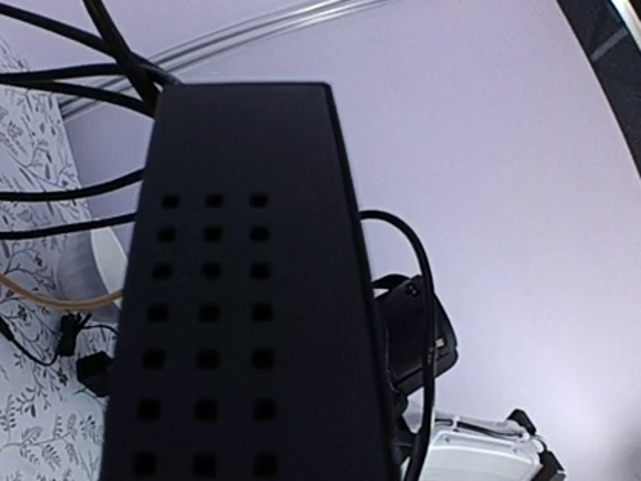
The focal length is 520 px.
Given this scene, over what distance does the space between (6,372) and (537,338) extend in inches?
30.42

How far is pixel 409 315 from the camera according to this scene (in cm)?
32.4

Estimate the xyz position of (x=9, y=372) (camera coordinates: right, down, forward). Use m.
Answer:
(-0.240, 0.101, 0.347)

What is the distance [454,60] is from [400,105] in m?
0.138

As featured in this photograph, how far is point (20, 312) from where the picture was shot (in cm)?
40.2

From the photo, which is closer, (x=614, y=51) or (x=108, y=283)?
(x=108, y=283)

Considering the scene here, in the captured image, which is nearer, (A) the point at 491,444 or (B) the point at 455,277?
(A) the point at 491,444

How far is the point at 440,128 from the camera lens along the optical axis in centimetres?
85.5

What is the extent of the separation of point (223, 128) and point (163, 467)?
51mm

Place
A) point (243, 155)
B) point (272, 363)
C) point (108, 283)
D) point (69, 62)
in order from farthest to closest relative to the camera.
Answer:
point (69, 62) → point (108, 283) → point (243, 155) → point (272, 363)

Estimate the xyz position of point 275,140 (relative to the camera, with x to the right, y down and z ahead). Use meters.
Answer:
(-0.006, -0.015, 0.077)

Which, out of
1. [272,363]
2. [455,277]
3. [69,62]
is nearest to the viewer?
[272,363]

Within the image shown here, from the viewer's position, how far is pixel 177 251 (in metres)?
0.061

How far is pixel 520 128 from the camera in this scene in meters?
0.867

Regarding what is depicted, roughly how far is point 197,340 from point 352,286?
0.063 ft

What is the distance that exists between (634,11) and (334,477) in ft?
7.774

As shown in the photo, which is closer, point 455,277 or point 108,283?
point 108,283

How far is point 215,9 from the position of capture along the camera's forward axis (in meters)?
0.754

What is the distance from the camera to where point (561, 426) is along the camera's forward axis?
0.798 m

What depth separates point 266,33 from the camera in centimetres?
83.8

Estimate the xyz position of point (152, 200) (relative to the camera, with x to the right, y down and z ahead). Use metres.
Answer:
(-0.022, -0.005, 0.066)

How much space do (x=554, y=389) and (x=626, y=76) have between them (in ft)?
6.461

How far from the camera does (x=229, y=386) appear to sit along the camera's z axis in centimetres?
5.1
